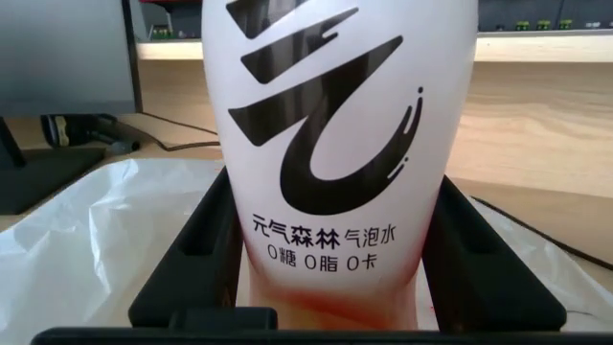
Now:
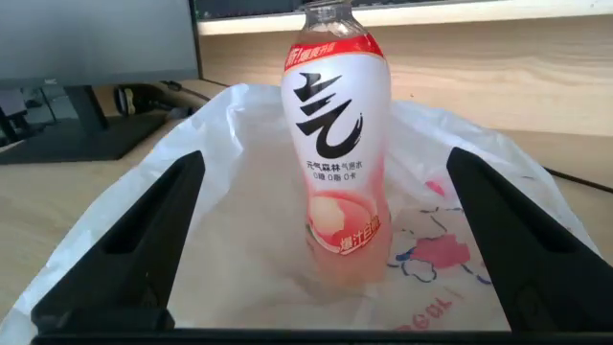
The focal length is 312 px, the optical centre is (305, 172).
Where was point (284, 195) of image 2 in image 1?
hidden
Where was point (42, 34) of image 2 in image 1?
out of view
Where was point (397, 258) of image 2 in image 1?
out of view
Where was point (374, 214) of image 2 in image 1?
out of view
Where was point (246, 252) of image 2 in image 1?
out of view
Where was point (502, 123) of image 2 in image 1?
[504, 177]
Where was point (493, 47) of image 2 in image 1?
[497, 90]
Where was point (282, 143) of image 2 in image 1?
hidden
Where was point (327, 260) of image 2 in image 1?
out of view
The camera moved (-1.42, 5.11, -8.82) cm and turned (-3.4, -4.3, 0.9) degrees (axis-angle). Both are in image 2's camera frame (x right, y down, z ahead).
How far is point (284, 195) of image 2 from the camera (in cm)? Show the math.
Same point in image 1: hidden, so can't triangulate
Depth by eye ≈ 27.3 cm
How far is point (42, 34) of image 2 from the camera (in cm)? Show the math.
Same point in image 1: out of view, so can't triangulate
Depth by eye ≈ 49.3 cm
